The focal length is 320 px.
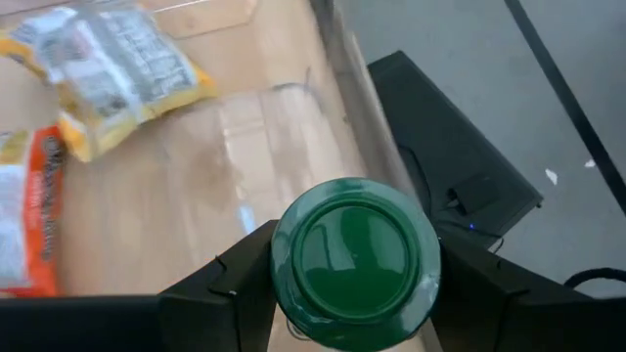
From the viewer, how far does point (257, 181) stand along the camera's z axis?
0.875 feet

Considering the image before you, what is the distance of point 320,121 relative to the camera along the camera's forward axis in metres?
0.288

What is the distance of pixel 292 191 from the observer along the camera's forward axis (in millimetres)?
265

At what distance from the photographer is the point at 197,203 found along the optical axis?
0.258m

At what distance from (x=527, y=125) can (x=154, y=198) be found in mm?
1459

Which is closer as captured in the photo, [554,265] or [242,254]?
[242,254]

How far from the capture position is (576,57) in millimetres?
1410

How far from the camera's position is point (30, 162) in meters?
0.234

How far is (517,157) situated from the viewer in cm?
123.8

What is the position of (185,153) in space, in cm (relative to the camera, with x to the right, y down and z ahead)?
(-11.1, -2.2, 27.1)

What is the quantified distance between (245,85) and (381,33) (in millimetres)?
1303

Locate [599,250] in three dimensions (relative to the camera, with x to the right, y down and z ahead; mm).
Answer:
(1027, 262, 1129)

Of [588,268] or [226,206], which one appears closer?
[226,206]

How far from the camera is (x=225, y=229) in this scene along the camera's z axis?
9.95 inches

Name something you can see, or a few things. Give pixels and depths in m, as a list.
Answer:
- green lid [356, 256]: 0.080 m

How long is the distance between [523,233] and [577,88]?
73.4cm

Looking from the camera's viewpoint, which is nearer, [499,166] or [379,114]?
[379,114]

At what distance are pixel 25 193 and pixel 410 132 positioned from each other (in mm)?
622
